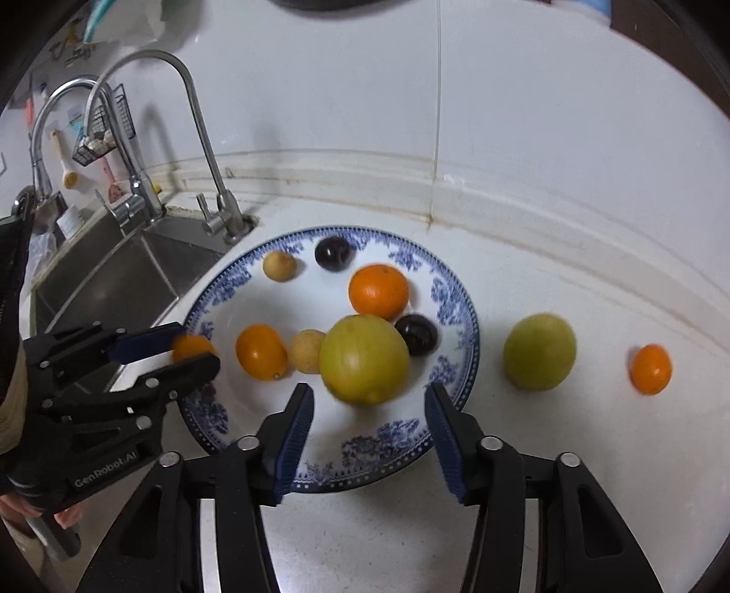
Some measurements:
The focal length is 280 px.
- Going to the green fruit at (539, 351) after the large yellow-green fruit at (363, 358), would the gripper head right or left? Answer in JSON.
- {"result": "right"}
- Looking at a see-through print of this image from behind, is the green fruit at (539, 351) to the right or left of the large yellow-green fruit at (363, 358)? Answer in JSON.
- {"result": "left"}
